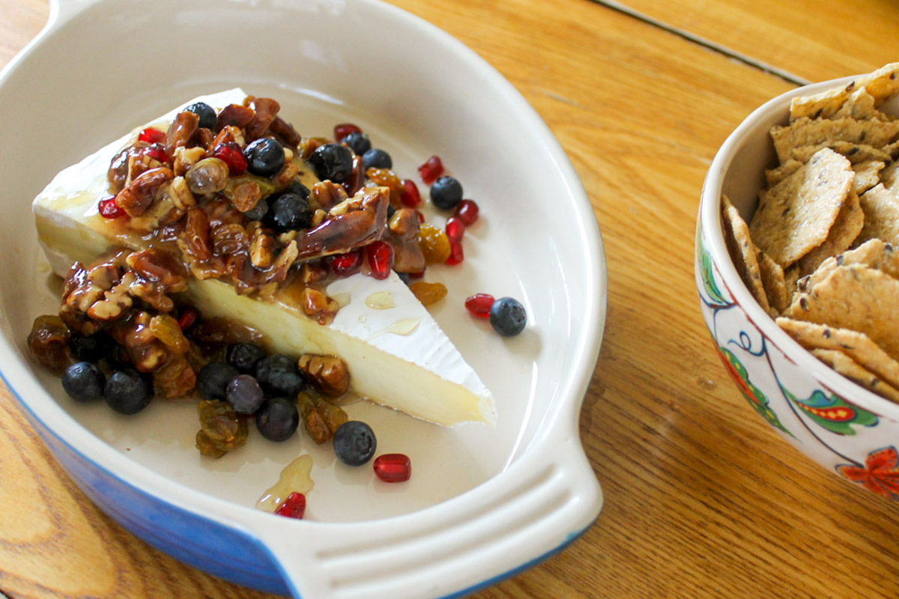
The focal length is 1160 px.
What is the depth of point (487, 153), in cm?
41.3
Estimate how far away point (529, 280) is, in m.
0.40
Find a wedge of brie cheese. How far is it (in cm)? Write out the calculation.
Location: (356, 329)
Opposite edges: (48, 186), (494, 405)
Span in the image = √((494 - 48)² + (405 - 186)²) = 497 px
Actual span ≈ 15.4 cm
Distance = focal length · actual span / span in the image = 1160 · 15.4 / 497 = 35.9 cm
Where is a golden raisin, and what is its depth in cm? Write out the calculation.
Location: (50, 342)
Opposite edges: (41, 316), (60, 373)
Span in the image = √((60 - 41)² + (373 - 316)²) = 60 px
Actual span ≈ 1.8 cm
Distance = focal length · actual span / span in the image = 1160 · 1.8 / 60 = 34.8 cm
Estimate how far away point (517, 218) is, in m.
0.41
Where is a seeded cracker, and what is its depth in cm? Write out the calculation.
Location: (801, 207)
Opposite edges: (765, 252), (843, 158)
Span in the image = √((843 - 765)² + (252 - 158)²) = 122 px
Actual span ≈ 3.5 cm
Distance = focal length · actual span / span in the image = 1160 · 3.5 / 122 = 33.3 cm
